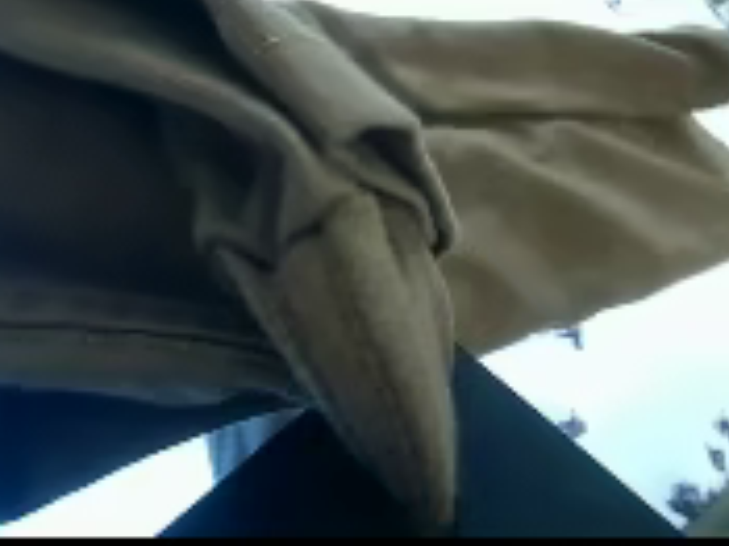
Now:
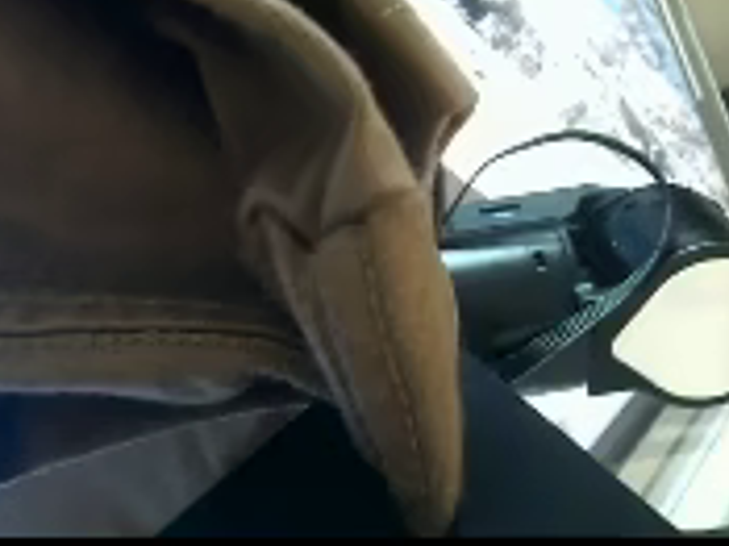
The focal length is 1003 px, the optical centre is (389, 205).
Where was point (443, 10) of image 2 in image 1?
out of view
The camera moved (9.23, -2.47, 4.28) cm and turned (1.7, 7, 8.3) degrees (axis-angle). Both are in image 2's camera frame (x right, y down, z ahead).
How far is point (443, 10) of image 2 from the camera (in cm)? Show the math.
Match in image 1: out of view, so can't triangulate
Estimated depth ≈ 102.7 cm
